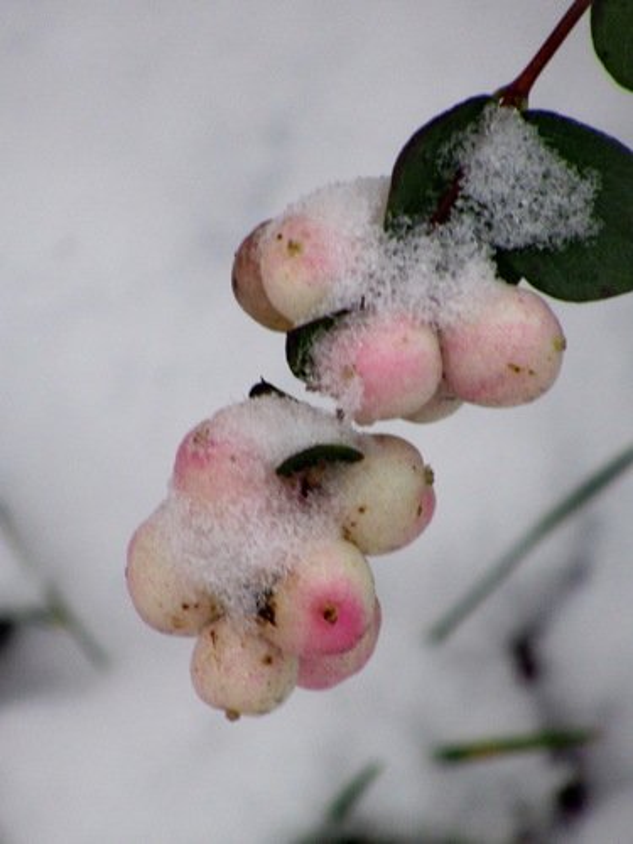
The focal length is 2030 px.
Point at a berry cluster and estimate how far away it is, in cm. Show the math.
Pixel: (395, 311)
Edge pixels: (240, 247), (554, 378)
Size in the image = sqrt((554 - 240)^2 + (378 - 247)^2) = 340 px
True size: about 3.1 cm
Depth = focal length * true size / size in the image = 2030 * 3.1 / 340 = 18.5 cm
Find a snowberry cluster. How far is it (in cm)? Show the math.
Pixel: (375, 363)
Edge pixels: (193, 677), (522, 120)
Size in the image = sqrt((522 - 193)^2 + (677 - 120)^2) = 647 px
True size: about 6.0 cm
Depth = focal length * true size / size in the image = 2030 * 6.0 / 647 = 18.8 cm
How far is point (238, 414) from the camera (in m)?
0.190
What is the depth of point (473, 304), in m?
0.186
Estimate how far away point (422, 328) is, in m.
0.185
